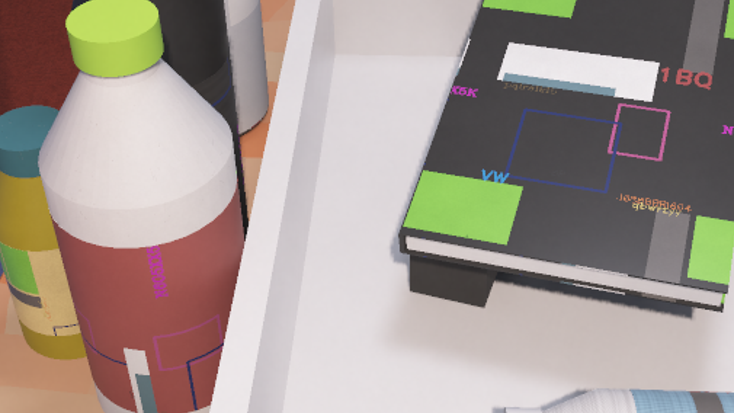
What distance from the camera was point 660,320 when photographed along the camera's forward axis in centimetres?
50.2

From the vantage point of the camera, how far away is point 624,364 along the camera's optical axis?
1.584ft

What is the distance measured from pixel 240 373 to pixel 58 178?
0.297 feet

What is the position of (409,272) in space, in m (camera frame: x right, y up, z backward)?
(0.020, -0.031, -0.528)

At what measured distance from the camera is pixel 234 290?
43.3 cm

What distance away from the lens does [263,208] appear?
0.45 meters

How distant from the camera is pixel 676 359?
1.588ft

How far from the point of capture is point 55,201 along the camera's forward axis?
39.3 cm

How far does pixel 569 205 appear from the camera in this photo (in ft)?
1.54

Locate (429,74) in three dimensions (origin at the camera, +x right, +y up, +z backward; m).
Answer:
(0.036, 0.075, -0.653)

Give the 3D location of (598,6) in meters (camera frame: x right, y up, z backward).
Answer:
(0.111, 0.096, -0.548)

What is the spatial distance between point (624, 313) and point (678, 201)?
0.07 meters

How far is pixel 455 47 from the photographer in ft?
2.18

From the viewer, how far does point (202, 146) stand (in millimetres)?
393

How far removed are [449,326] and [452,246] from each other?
1.97 inches
